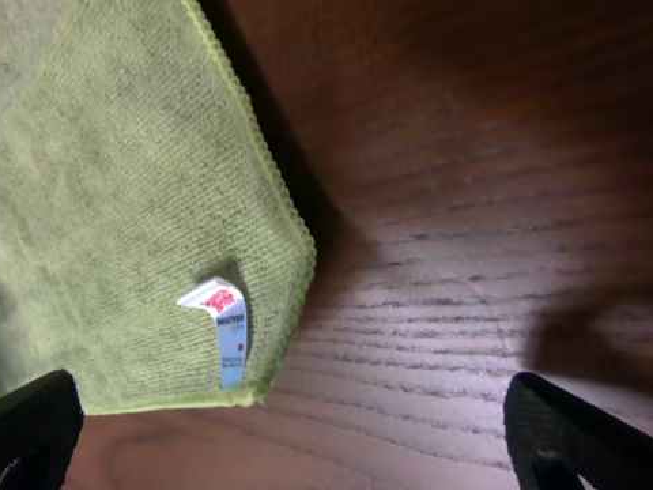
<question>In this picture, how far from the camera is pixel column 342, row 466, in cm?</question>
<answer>Estimated at 14.5 centimeters.</answer>
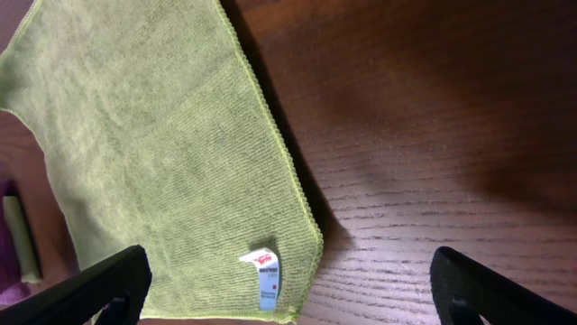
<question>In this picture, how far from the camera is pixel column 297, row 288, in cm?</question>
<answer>Estimated at 15.3 centimeters.</answer>
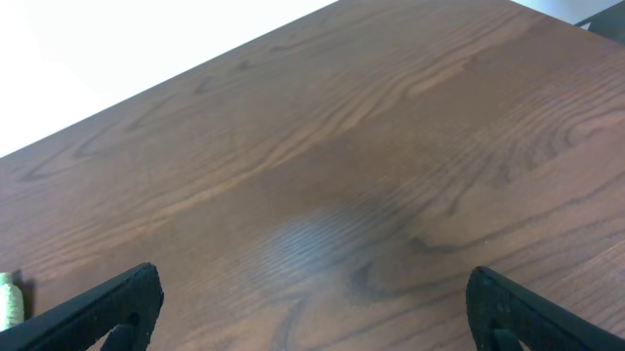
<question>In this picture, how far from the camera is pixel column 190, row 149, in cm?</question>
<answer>Estimated at 49.9 centimeters.</answer>
